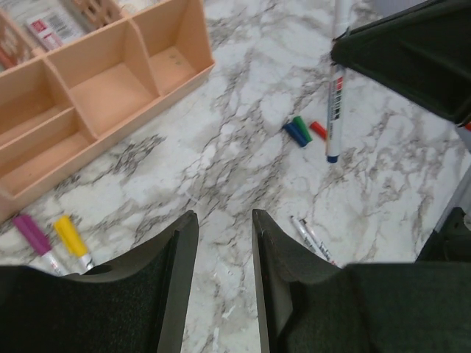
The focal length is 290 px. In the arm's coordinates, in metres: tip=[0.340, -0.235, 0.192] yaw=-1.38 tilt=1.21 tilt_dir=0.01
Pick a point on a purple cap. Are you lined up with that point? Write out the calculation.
Purple cap: at (23, 222)
Going straight down, the gripper lands at: (161, 242)
Offset right in the image ≈ -0.122 m
Offset up in the image ≈ 0.012 m
Image right, in the arm's axes = (cos(yaw), sin(yaw)) = (cos(-1.38), sin(-1.38)) = (0.190, -0.982)
Image up, in the arm's axes = (-sin(yaw), cos(yaw)) = (0.982, 0.190)
Move = offset right × image right + offset up × image up = -0.122 × (0.190, -0.982) + 0.012 × (0.982, 0.190) = (-0.011, 0.122) m
Goal = tip + move = (0.340, -0.235) + (-0.011, 0.122) = (0.329, -0.113) m
Distance to move = √((-0.011)² + 0.122²) = 0.122 m
Lined up (within 0.02 m)? 0.122 ≥ 0.02, so no
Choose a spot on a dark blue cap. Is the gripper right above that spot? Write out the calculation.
Dark blue cap: at (291, 129)
Going straight down, the gripper lands at: (161, 242)
Offset right in the image ≈ 0.167 m
Offset up in the image ≈ 0.159 m
Image right, in the arm's axes = (cos(yaw), sin(yaw)) = (cos(-1.38), sin(-1.38)) = (0.190, -0.982)
Image up, in the arm's axes = (-sin(yaw), cos(yaw)) = (0.982, 0.190)
Move = offset right × image right + offset up × image up = 0.167 × (0.190, -0.982) + 0.159 × (0.982, 0.190) = (0.188, -0.134) m
Goal = tip + move = (0.340, -0.235) + (0.188, -0.134) = (0.528, -0.369) m
Distance to move = √(0.188² + (-0.134)²) = 0.231 m
Lined up (within 0.02 m)? 0.231 ≥ 0.02, so no
